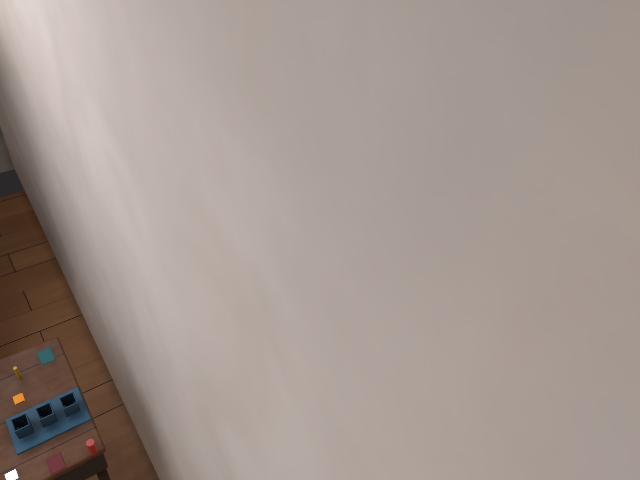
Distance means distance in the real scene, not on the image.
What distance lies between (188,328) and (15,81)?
1.231m

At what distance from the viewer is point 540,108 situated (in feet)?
0.690

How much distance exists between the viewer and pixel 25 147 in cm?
211.0

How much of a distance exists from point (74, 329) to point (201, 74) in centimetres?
239.5

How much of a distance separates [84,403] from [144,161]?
1065 millimetres

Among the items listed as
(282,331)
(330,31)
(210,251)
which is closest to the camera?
(330,31)

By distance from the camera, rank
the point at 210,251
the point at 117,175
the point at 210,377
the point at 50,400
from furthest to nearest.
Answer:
1. the point at 50,400
2. the point at 117,175
3. the point at 210,377
4. the point at 210,251

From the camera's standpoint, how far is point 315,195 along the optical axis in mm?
377

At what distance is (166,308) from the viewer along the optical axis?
36.47 inches

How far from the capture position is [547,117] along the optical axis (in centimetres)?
20.9

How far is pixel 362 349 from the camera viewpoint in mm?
396

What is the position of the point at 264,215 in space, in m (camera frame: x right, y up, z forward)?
(-0.047, 0.021, 0.460)

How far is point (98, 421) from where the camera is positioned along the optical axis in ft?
7.505

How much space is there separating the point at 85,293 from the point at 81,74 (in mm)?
1428

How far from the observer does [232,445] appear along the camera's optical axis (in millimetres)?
862

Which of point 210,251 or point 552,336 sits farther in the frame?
point 210,251

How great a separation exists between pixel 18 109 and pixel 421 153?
1.939m

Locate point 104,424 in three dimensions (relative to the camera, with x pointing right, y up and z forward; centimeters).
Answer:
(-90.2, -77.3, 228.3)

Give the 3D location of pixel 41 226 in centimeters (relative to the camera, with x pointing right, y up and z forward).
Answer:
(-149.1, 7.2, 291.8)

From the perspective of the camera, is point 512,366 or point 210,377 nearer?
point 512,366

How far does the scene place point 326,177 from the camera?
0.357 m

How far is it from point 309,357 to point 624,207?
33.2 cm

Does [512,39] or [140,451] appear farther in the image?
[140,451]
